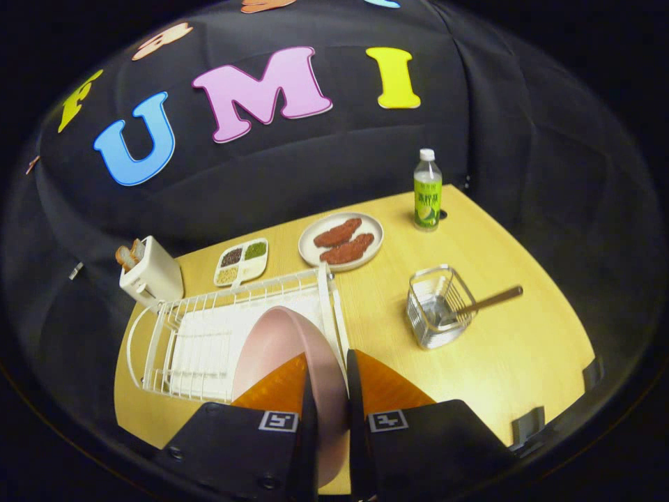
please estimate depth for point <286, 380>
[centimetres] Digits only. 9.5
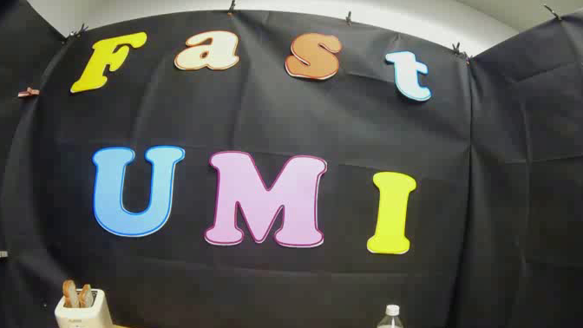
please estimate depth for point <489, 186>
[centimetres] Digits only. 89.6
